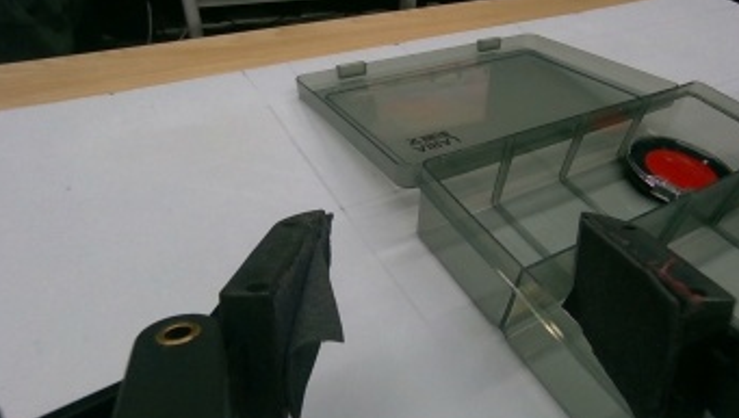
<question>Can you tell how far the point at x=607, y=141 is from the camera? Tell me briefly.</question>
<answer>254 mm from the camera.</answer>
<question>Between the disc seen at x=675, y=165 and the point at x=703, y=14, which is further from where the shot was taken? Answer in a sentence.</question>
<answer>The more distant is the point at x=703, y=14.</answer>
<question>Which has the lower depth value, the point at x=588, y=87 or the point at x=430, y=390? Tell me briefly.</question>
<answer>The point at x=430, y=390, I think.</answer>
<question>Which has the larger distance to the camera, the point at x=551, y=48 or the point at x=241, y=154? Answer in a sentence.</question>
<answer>My answer is the point at x=551, y=48.</answer>
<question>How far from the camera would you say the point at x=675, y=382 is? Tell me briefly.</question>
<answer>About 66 mm from the camera.</answer>
